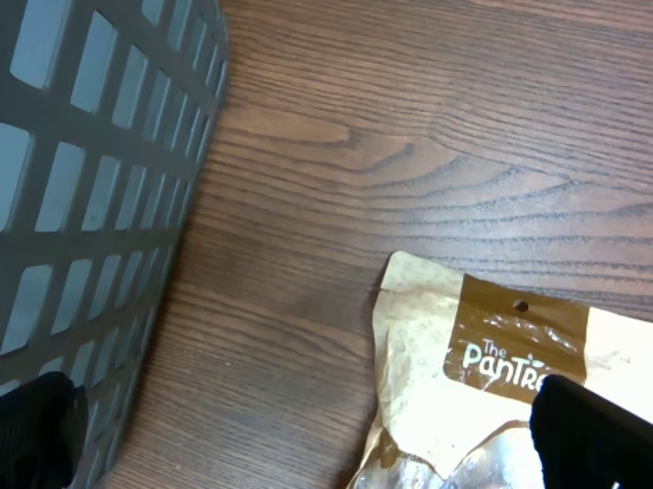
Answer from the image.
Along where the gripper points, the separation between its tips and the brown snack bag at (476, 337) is 12.4 cm.
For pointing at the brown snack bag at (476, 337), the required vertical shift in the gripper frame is down.
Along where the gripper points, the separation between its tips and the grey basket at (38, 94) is 4.5 cm.
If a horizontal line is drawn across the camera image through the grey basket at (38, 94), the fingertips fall below it.
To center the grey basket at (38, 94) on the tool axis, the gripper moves 6.3 cm left and 5.6 cm up.
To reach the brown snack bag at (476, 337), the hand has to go right.
